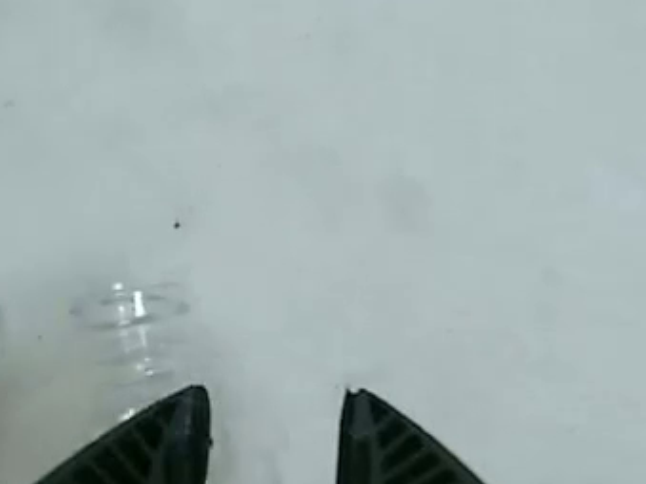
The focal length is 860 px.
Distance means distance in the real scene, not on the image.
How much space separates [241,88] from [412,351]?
0.059 meters

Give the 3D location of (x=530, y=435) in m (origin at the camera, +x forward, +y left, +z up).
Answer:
(0.166, -0.040, -0.037)

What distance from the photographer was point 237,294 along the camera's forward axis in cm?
16.3

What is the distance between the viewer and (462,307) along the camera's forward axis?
0.541 feet

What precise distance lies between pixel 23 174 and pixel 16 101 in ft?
0.044

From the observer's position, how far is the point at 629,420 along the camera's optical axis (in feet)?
0.545

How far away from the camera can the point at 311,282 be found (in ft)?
0.536

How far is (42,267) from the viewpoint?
161mm

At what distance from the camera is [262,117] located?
0.163 meters

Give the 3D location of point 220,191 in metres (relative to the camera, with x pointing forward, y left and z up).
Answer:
(0.162, 0.019, 0.009)

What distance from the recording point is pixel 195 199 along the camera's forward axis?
0.162m

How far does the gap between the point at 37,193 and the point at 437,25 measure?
81mm

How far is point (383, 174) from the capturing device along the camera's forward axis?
6.45 inches

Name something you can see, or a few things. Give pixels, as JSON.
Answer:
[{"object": "clear plastic bottle", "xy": [132, 317]}]

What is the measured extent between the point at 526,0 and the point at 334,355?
0.074m
